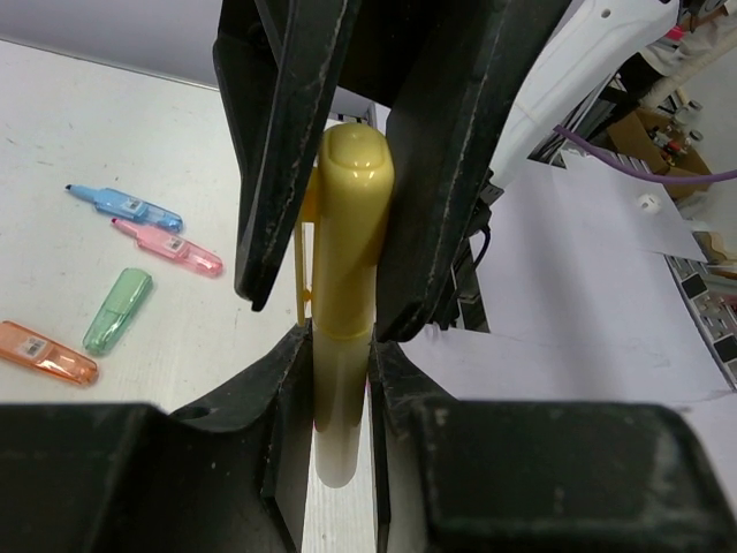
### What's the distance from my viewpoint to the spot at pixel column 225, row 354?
41.3 centimetres

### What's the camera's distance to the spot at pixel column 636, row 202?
80.9 centimetres

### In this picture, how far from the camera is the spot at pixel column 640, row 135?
224.1 centimetres

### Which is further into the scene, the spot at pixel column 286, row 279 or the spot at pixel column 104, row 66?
The spot at pixel column 104, row 66

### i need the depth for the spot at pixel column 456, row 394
46.7 centimetres

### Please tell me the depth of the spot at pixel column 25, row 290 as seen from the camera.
38.8 centimetres

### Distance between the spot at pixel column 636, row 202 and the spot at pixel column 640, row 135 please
179.4 centimetres

